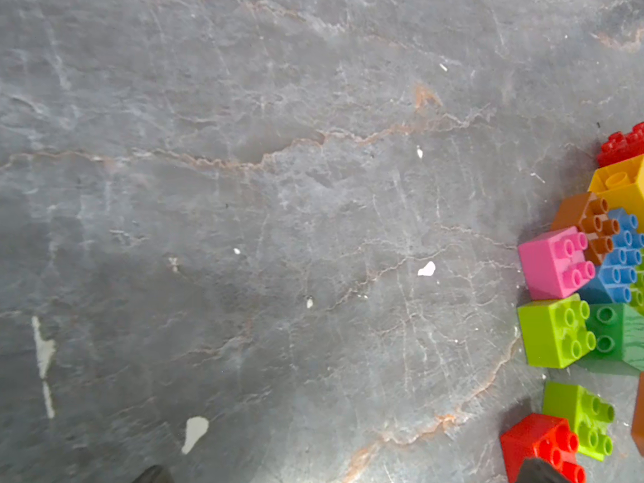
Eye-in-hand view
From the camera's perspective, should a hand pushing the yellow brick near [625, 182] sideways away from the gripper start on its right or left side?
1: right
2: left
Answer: 2
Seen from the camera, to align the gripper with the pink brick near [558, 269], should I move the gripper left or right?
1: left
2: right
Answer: 2
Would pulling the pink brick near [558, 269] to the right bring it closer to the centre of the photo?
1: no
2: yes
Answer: 1
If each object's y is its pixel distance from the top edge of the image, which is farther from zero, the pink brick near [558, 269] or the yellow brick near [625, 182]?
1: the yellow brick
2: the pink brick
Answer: 2
